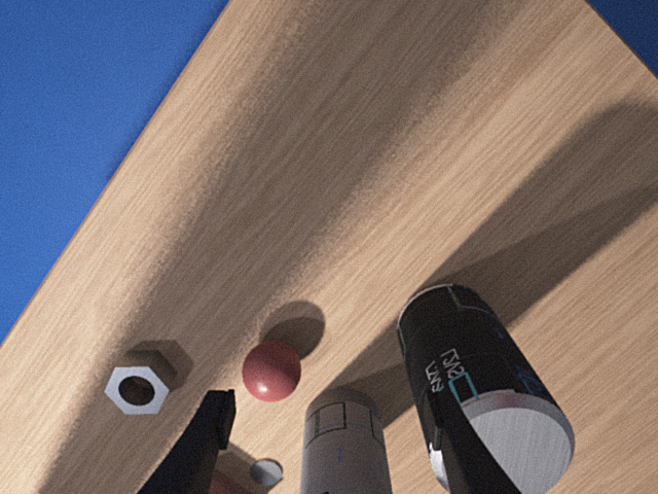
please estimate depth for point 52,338 332 millimetres.
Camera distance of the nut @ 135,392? 337 millimetres.
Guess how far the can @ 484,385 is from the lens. 215 millimetres.
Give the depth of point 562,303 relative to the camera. 323 millimetres.
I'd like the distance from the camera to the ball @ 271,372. 299 millimetres.
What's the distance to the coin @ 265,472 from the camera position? 372 millimetres.
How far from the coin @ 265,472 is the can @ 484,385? 229 millimetres.
